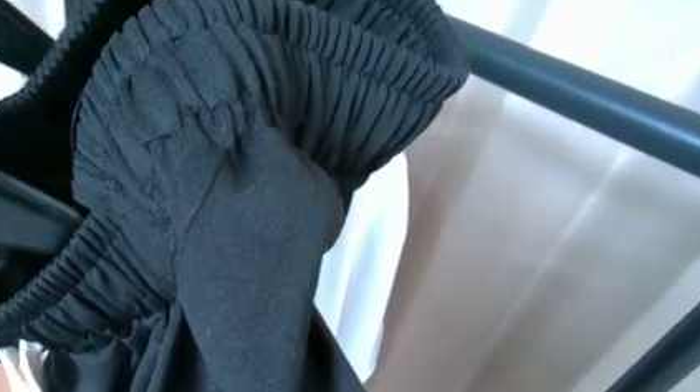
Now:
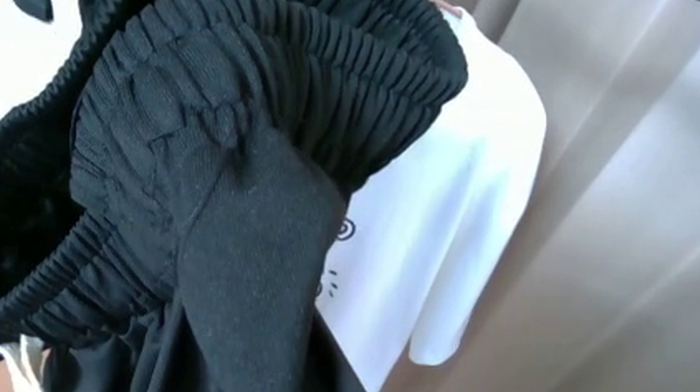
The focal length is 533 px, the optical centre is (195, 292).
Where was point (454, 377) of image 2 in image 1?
[383, 388]
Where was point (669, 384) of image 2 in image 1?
[559, 367]
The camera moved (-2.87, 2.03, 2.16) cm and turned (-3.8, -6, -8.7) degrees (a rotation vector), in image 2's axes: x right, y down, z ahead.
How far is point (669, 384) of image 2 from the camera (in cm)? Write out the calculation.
In image 1: (559, 367)
Lens distortion: too large to triangulate
Estimated depth ~ 55.7 cm
